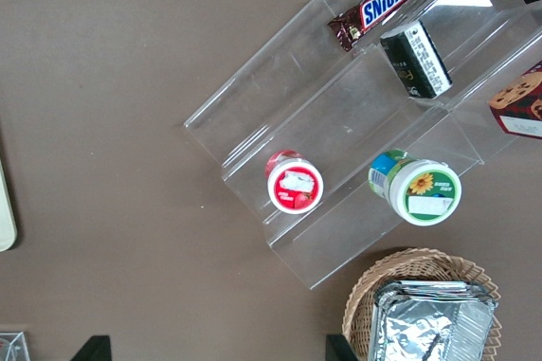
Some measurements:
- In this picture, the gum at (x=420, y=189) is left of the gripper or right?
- right
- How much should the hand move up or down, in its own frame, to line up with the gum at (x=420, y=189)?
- 5.3 centimeters up
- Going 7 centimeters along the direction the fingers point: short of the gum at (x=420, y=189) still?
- yep
